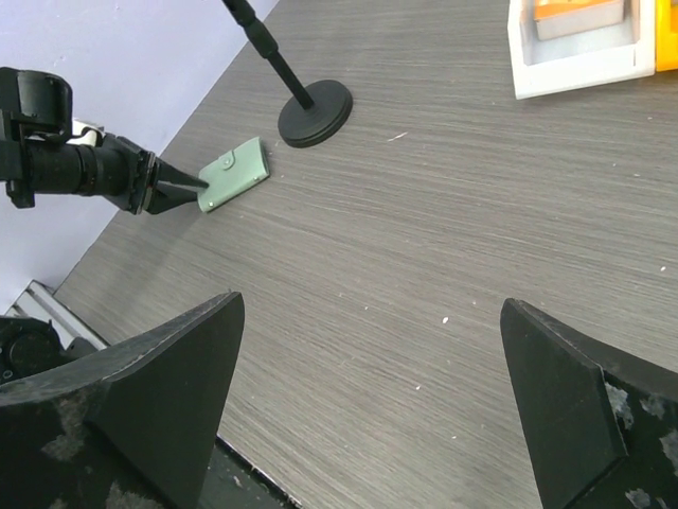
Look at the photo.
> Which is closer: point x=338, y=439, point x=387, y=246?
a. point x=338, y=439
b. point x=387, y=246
a. point x=338, y=439
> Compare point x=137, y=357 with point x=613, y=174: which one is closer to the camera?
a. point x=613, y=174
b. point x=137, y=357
b. point x=137, y=357
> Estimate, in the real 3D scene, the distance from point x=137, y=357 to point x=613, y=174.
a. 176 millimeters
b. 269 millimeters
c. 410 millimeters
c. 410 millimeters
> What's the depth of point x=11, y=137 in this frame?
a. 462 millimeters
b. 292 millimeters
a. 462 millimeters
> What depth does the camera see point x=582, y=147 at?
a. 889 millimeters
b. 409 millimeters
b. 409 millimeters
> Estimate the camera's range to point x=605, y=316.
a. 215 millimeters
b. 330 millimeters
b. 330 millimeters
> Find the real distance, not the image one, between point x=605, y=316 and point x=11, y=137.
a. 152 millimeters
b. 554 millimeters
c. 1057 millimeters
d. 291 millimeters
b. 554 millimeters
